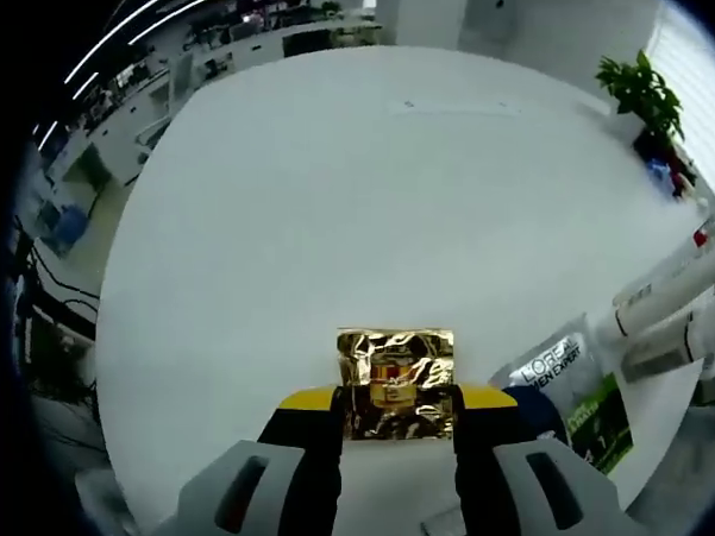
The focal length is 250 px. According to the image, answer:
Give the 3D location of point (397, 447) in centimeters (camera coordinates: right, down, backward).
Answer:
(2.1, 10.8, -12.2)

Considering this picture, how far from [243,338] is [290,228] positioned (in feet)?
0.316

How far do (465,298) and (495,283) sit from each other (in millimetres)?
30

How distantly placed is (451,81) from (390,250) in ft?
1.524

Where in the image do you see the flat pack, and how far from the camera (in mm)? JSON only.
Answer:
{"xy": [568, 385], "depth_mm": 121}

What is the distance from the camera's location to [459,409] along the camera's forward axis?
0.252 feet

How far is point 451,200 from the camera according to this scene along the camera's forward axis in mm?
214

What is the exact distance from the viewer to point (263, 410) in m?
0.137

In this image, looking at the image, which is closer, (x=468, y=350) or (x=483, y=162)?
(x=468, y=350)

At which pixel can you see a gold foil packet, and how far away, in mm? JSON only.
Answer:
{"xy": [395, 383], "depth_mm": 114}

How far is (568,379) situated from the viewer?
123 millimetres

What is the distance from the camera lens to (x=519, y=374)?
5.29 inches

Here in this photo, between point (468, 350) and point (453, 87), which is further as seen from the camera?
point (453, 87)

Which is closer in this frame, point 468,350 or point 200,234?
point 468,350

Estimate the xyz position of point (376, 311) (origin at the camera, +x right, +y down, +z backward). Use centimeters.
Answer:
(1.3, 2.9, -16.6)

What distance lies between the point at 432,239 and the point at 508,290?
0.241 ft

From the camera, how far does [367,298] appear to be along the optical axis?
6.76 inches

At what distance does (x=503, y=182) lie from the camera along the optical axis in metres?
0.228

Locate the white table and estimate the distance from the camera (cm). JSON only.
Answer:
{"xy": [342, 189], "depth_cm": 22.5}

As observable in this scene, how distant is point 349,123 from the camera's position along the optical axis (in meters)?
0.290
